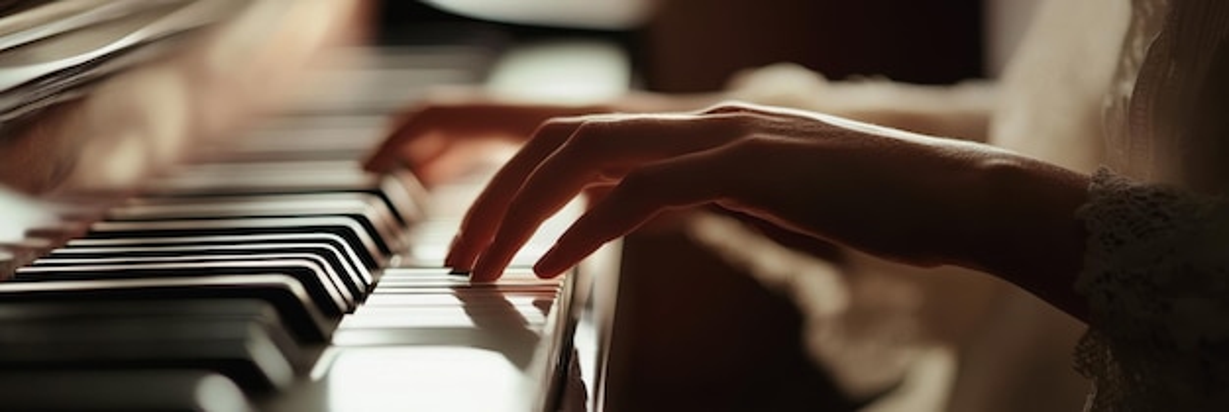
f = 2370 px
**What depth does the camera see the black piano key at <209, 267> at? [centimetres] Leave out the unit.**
69.6

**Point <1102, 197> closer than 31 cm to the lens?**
no

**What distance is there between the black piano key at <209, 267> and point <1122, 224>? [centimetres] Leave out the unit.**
26.4

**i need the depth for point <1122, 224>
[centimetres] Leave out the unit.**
66.6

